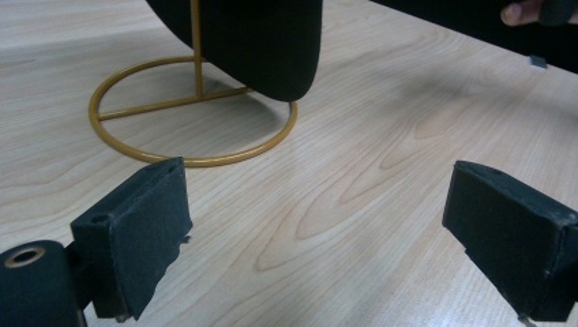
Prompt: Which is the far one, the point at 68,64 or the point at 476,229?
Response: the point at 68,64

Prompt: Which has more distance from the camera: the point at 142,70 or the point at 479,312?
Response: the point at 142,70

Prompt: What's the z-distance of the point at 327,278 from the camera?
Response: 14.4 centimeters

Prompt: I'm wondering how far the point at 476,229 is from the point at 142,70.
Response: 28.7 centimeters

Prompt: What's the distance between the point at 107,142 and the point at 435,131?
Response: 25.7 centimeters

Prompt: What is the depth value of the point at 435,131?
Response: 25.9 centimeters

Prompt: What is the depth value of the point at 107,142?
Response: 19.2 centimeters

